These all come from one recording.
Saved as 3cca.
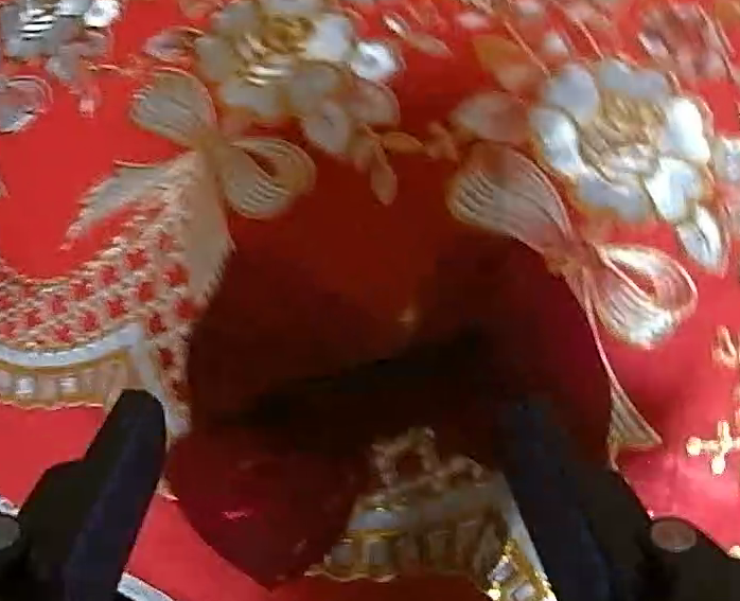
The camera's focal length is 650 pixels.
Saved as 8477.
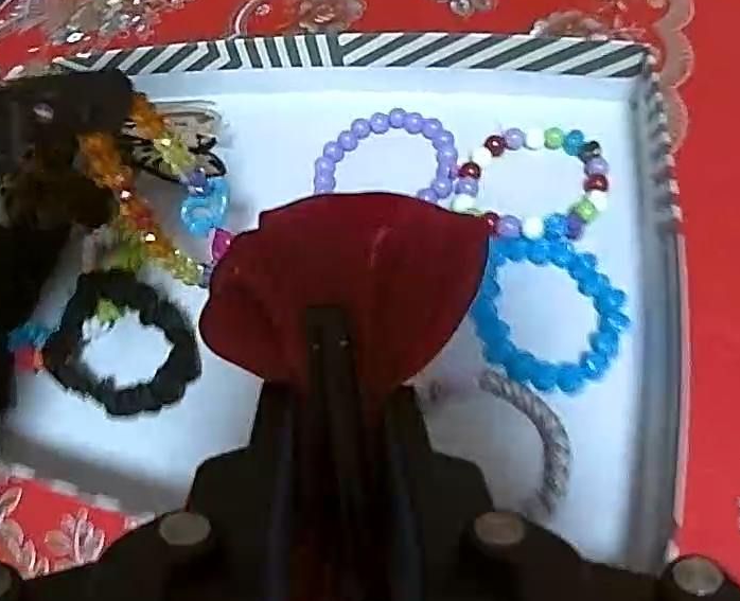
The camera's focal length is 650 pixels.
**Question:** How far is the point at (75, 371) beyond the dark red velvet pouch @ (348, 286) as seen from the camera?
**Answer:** My estimate is 12 centimetres.

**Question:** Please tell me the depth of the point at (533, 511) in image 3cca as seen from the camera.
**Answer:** 10 centimetres, roughly.

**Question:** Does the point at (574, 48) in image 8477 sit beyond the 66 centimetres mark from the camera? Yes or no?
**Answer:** no

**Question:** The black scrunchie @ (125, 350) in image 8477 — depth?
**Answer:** Looks like 26 centimetres.

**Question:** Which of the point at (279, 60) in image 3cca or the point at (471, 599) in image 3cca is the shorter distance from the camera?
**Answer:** the point at (471, 599) in image 3cca

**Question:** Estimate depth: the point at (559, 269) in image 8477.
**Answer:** 24 centimetres or so.

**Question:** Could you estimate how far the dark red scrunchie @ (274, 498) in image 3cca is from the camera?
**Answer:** Roughly 15 centimetres.

